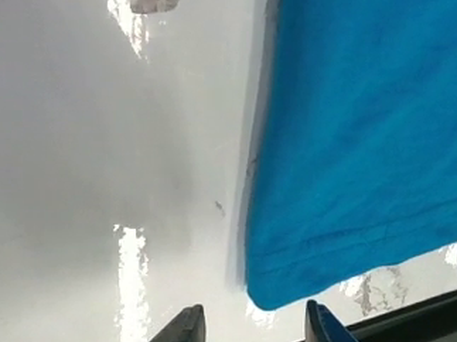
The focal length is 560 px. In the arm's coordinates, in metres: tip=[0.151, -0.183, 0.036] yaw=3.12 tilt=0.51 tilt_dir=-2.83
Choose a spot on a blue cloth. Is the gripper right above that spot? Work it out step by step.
Blue cloth: pixel (439, 33)
Going straight down, the gripper lands at: (203, 249)
Offset right in the picture ≈ 0.074 m
Offset up in the picture ≈ 0.055 m
Picture right, in the arm's axes = (cos(yaw), sin(yaw)) = (cos(3.12), sin(3.12)) = (-1.000, 0.022)
Picture up, in the arm's axes = (-sin(yaw), cos(yaw)) = (-0.022, -1.000)
Move = offset right × picture right + offset up × picture up = 0.074 × (-1.000, 0.022) + 0.055 × (-0.022, -1.000) = (-0.075, -0.053) m
New position = tip + move = (0.151, -0.183) + (-0.075, -0.053) = (0.076, -0.236) m
Length of the move = √((-0.075)² + (-0.053)²) = 0.092 m
Lined up (within 0.02 m)? 0.092 ≥ 0.02, so no
